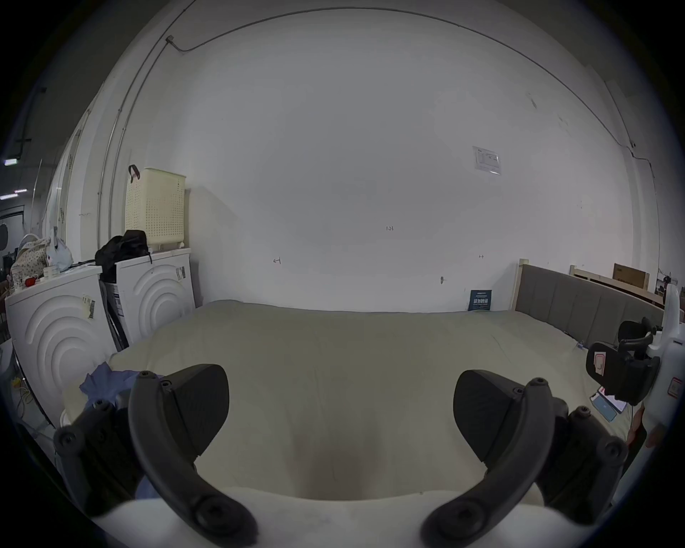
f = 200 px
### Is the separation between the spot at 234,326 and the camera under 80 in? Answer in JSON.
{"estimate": true}

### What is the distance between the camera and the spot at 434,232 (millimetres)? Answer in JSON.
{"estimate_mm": 1059}

